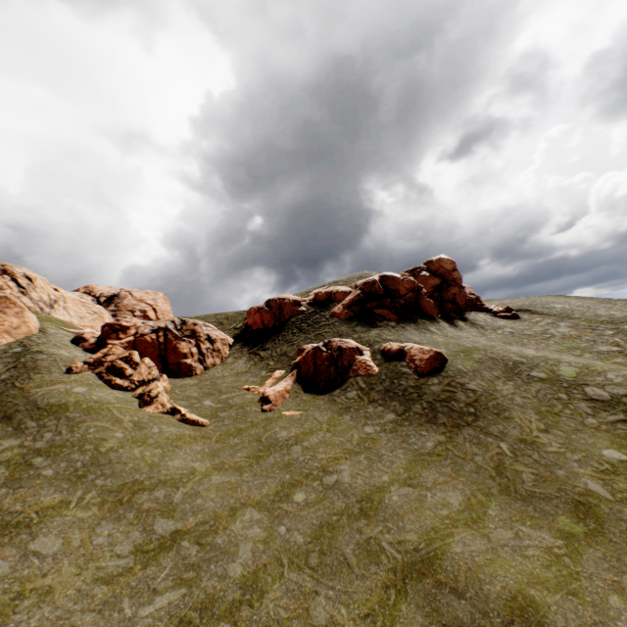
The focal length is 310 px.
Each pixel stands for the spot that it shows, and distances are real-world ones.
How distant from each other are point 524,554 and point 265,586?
374 inches

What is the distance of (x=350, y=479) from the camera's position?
1570 centimetres

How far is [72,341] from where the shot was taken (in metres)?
30.8

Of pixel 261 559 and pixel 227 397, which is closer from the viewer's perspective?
pixel 261 559

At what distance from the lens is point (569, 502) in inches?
537

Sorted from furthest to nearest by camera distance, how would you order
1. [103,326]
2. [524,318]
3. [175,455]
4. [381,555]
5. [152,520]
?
[524,318] > [103,326] > [175,455] > [152,520] > [381,555]

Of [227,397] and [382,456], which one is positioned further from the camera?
[227,397]

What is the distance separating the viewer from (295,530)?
43.2 feet

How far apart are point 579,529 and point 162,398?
23405 millimetres

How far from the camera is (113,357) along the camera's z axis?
24469 mm

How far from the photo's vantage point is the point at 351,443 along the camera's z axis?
18.7m

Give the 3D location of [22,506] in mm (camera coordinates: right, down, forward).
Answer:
(-11832, 7815, 12727)

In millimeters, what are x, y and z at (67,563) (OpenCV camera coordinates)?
(-8707, 8845, 11078)

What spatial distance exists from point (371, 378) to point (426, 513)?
450 inches

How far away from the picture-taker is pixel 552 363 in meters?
24.3

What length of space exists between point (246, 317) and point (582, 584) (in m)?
38.0

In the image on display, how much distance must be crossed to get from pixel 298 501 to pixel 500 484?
31.5 ft

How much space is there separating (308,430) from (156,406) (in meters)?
10.4

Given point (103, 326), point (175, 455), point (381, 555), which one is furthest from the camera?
point (103, 326)

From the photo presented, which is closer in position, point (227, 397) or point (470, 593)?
point (470, 593)

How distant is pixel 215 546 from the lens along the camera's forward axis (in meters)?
12.4

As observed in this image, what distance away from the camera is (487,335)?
33.0 m

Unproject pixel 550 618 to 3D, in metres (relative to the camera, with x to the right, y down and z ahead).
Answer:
(7.10, 9.16, 9.41)
